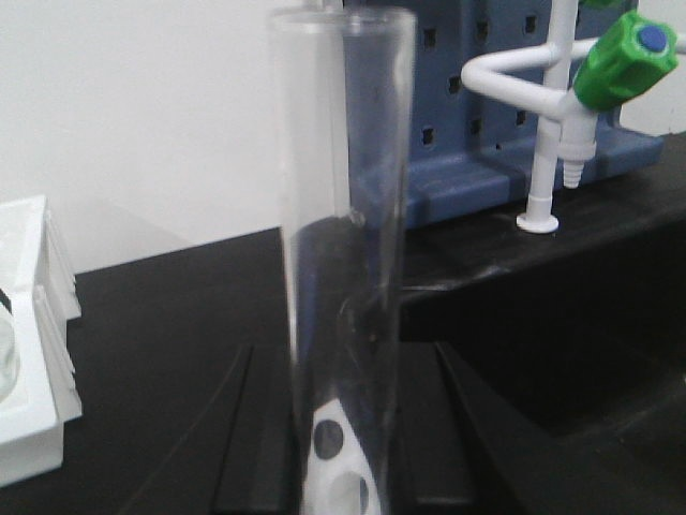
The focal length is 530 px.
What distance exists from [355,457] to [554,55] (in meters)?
0.48

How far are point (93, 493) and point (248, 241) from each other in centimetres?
32.6

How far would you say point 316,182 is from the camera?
0.271 ft

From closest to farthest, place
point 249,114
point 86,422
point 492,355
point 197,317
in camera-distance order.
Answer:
point 86,422 → point 197,317 → point 492,355 → point 249,114

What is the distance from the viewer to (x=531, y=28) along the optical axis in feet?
2.00

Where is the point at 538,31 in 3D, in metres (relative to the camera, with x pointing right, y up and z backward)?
(0.230, 0.245, -0.618)

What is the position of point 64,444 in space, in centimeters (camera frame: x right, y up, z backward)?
(-18.6, -13.7, -35.8)

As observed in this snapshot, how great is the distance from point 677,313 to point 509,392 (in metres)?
0.24

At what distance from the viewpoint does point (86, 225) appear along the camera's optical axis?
551 mm

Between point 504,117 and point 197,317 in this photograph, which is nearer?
point 197,317

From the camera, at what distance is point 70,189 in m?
0.53

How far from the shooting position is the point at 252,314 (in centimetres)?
47.8

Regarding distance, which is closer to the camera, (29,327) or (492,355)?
(29,327)

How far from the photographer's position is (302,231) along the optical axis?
83 millimetres

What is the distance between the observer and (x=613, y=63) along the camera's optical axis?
1.005 feet

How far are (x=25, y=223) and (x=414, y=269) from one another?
354 mm

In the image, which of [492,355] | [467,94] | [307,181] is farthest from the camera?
[467,94]

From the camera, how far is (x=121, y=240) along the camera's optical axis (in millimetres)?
572

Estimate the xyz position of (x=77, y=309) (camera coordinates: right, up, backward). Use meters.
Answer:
(-0.244, -0.063, -0.491)

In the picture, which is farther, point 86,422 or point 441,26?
point 441,26

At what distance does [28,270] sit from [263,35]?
1.073ft

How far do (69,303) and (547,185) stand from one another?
478 mm

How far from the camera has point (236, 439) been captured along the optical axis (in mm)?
82
